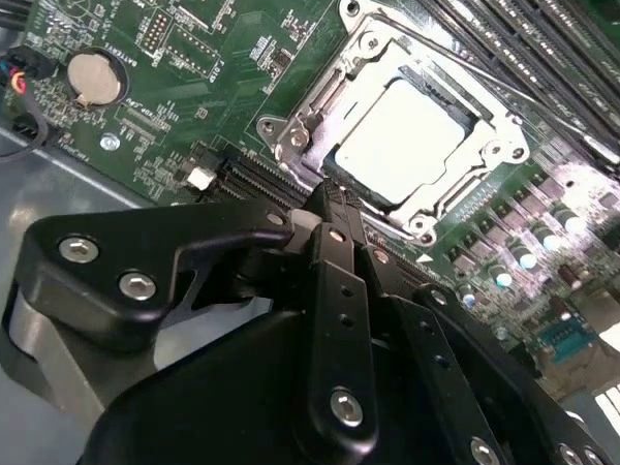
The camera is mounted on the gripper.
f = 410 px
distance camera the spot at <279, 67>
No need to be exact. It's about 0.16 m away.
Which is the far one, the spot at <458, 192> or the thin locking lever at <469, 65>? The spot at <458, 192> is the farther one.
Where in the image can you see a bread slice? I don't see a bread slice.
